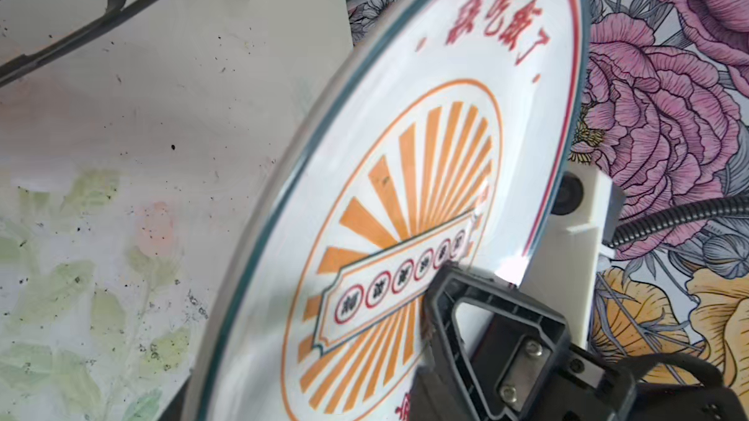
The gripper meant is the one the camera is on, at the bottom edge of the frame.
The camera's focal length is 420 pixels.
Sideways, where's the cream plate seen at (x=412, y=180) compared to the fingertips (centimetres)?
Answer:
right: 2.8 cm
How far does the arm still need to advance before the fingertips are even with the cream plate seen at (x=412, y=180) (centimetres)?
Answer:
3.7 cm
